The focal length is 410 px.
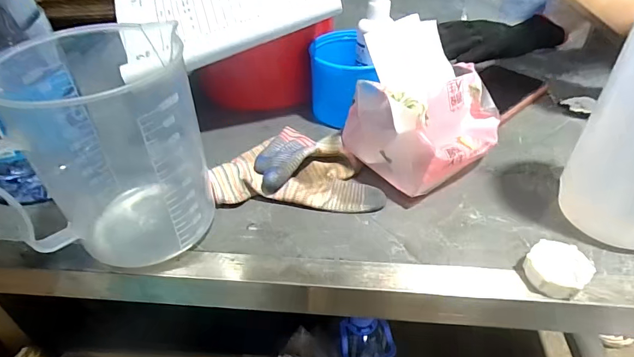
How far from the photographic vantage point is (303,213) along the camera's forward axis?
0.339 m

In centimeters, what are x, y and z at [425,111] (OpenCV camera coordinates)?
(8.2, -5.1, 31.3)

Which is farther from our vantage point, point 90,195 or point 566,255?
point 90,195

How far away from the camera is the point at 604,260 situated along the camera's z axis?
0.991 ft

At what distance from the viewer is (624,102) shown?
0.898 ft

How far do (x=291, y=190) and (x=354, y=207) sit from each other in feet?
0.182

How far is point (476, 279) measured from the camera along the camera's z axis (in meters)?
0.293

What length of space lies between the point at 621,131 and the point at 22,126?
388 mm

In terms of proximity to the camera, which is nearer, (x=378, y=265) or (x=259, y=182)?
(x=378, y=265)

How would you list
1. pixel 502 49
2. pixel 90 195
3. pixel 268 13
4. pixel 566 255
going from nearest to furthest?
pixel 566 255
pixel 90 195
pixel 268 13
pixel 502 49

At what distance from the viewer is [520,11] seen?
2.389ft

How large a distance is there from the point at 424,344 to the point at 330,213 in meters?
0.428

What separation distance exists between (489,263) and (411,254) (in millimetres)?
57

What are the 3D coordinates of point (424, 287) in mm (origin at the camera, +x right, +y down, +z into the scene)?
(76, 77, 288)

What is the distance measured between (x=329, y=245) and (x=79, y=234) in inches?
7.08

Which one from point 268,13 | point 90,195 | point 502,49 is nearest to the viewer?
point 90,195

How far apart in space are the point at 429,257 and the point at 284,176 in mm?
132

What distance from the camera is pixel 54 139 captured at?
0.286m

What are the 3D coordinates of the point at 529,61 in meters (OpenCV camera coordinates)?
(0.285, -0.156, 0.554)

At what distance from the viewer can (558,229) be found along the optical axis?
32.3cm

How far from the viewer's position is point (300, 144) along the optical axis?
38.2 cm

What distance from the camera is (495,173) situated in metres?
0.378

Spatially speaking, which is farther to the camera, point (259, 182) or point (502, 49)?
point (502, 49)
